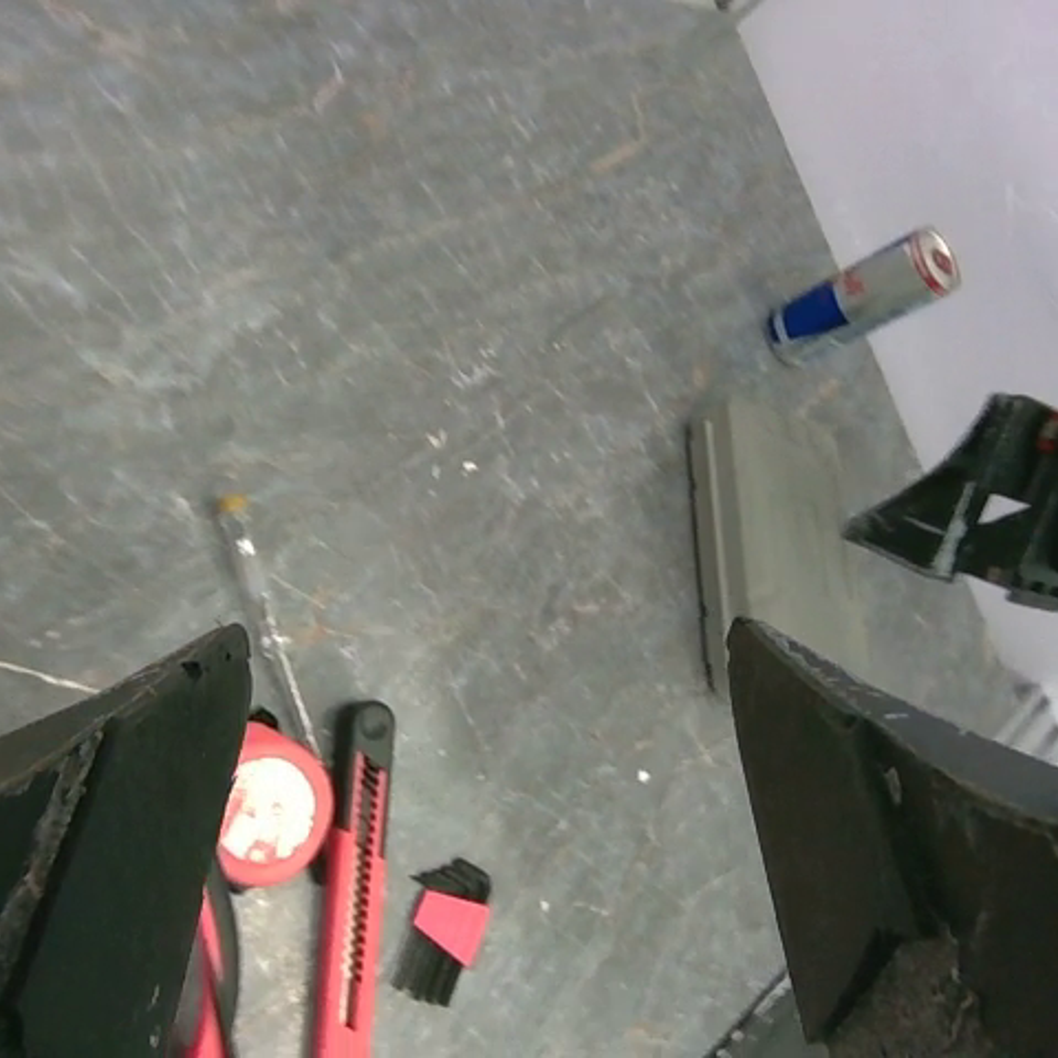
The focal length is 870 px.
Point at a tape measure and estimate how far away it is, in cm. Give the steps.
Pixel: (276, 821)
Edge pixels: (258, 886), (297, 744)
Size in pixels = sqrt((297 - 258)^2 + (886 - 744)^2) = 147 px
Actual size: about 5.7 cm
Depth = focal length * actual size / size in pixels = 870 * 5.7 / 147 = 33.7 cm
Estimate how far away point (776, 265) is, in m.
0.735
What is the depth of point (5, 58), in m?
0.387
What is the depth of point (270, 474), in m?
0.410
